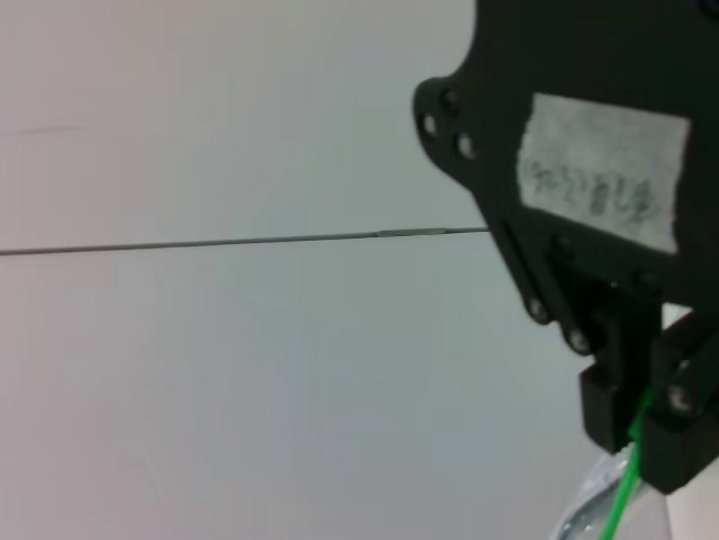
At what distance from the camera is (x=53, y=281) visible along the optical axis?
0.441 metres

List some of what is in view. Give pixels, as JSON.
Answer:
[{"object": "zipper", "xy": [620, 507]}]

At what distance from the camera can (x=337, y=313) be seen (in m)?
0.441

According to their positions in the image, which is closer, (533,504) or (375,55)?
(533,504)

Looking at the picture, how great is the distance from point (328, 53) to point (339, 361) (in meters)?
0.219

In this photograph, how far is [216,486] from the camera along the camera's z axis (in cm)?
41.1

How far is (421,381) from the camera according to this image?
430mm

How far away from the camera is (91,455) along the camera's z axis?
41.5 centimetres

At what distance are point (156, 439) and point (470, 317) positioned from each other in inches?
8.23

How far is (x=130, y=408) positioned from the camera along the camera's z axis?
423 mm

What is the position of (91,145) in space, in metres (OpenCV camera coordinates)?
(-0.174, -0.085, 0.462)

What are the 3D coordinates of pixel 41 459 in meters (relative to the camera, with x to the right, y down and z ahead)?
(-0.186, 0.112, 0.414)

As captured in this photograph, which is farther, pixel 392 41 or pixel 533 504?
pixel 392 41

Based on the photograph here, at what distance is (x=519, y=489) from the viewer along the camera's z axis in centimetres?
41.4

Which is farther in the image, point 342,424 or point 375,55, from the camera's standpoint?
point 375,55

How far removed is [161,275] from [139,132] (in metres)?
0.101

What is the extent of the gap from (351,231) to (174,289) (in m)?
0.121

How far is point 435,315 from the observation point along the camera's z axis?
1.452 feet
